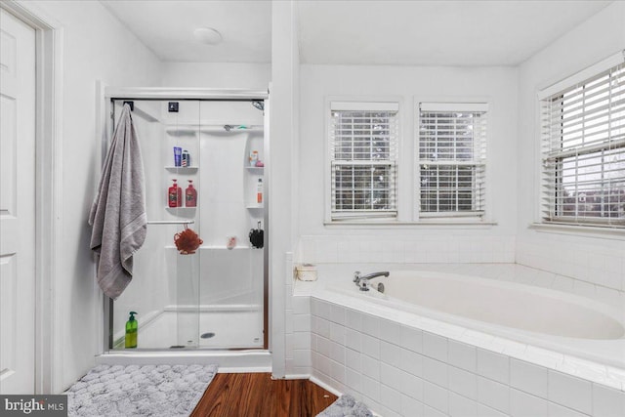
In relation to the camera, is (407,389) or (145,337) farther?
(145,337)

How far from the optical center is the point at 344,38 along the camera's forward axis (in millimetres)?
2340

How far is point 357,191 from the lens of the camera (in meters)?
2.79

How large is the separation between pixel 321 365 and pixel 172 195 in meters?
1.42

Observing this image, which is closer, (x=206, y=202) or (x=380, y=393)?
(x=380, y=393)

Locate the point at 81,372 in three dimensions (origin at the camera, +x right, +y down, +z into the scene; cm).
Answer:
(-136, 97, 177)

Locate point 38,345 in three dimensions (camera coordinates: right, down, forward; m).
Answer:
(-1.43, 0.72, 1.57)

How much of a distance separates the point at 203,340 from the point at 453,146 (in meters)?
2.62

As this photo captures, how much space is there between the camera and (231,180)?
2.03 meters

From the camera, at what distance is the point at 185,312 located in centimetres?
203

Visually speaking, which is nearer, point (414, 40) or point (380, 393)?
point (380, 393)

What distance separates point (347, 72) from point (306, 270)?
6.07ft

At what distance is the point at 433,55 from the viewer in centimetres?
258

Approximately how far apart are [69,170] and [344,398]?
1.93 meters

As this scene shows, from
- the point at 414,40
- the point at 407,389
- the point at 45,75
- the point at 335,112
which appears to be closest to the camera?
the point at 407,389

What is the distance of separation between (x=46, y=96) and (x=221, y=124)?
0.90m

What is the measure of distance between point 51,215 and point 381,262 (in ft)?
7.76

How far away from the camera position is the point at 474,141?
2.80 metres

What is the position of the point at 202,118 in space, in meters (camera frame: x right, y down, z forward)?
(-0.73, -0.60, 2.00)

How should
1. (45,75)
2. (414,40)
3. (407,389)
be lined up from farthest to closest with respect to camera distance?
(414,40) > (45,75) > (407,389)

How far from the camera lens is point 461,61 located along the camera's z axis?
267 cm

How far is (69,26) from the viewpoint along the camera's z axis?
1.71 m

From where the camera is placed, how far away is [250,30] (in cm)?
235
